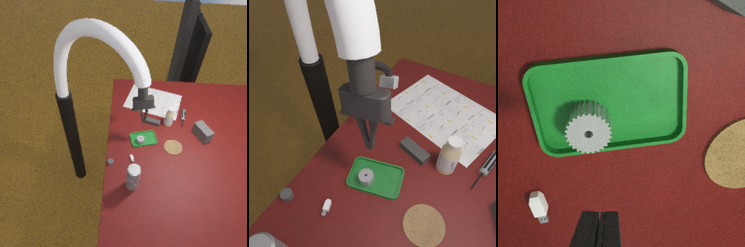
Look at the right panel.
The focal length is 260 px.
my fingertips and the gear: how far apart (m)? A rough figure will do.
0.10 m

